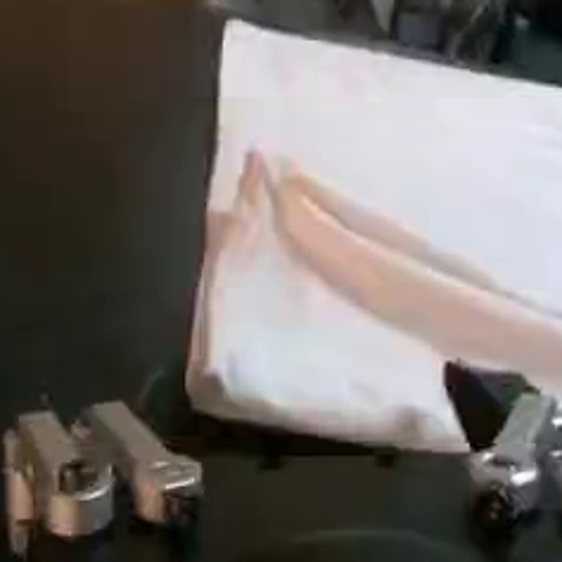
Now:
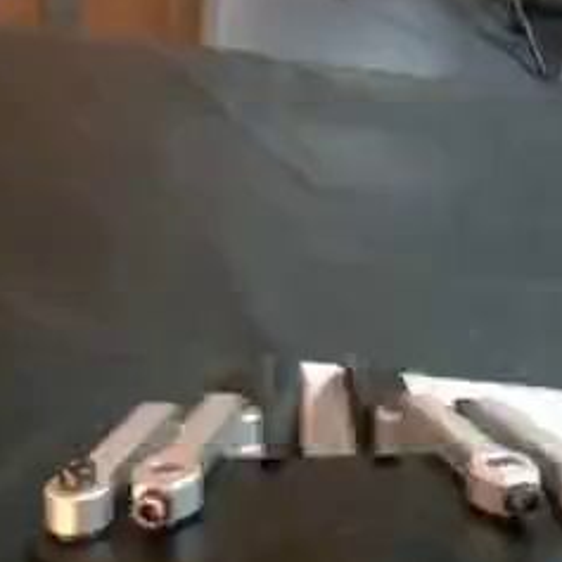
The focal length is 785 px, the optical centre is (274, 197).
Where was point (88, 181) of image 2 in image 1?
[120, 60]
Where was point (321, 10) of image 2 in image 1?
hidden
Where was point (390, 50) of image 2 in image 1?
hidden
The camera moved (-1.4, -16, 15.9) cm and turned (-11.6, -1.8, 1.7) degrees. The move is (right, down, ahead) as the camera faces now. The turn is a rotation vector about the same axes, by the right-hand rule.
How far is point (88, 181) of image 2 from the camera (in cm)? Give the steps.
Match in image 1: (120, 60)
Lens distortion: small
Without the rotation = (120, 60) rotated by (11.6, 1.8, -1.7) degrees = (131, -106)
Parallax in y = -106 - 181 = -287 px
Pixels from centre = -106 - 197 = -303 px
Depth = (focal length * move down - pixels from centre * move ahead) / parallax = (785 * (-16) - (-303) * 15.9) / (-287) = (-12560 - (-4817.7)) / (-287) = -7742.3 / (-287) = 27.0 cm
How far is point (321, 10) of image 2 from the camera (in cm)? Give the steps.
Match in image 1: hidden, so can't triangulate
Estimated depth ≈ 211.1 cm
